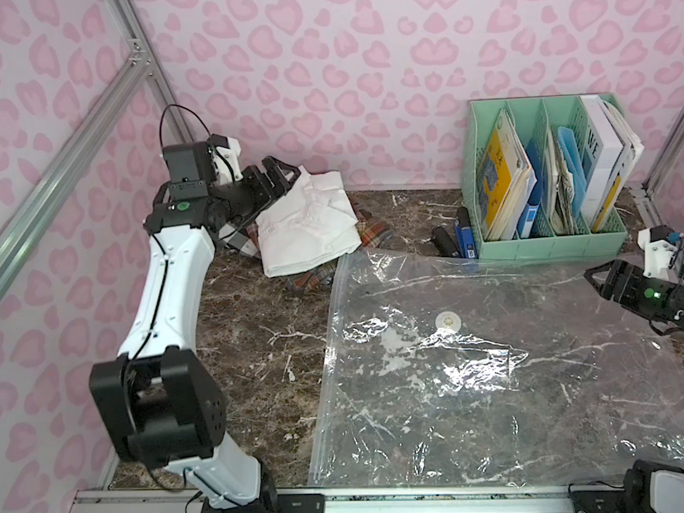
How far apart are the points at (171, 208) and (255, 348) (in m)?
0.45
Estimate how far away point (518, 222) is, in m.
0.99
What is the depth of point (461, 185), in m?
1.22
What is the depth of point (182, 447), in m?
0.47
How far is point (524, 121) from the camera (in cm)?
107.2
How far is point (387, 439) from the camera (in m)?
0.84
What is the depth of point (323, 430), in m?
0.83
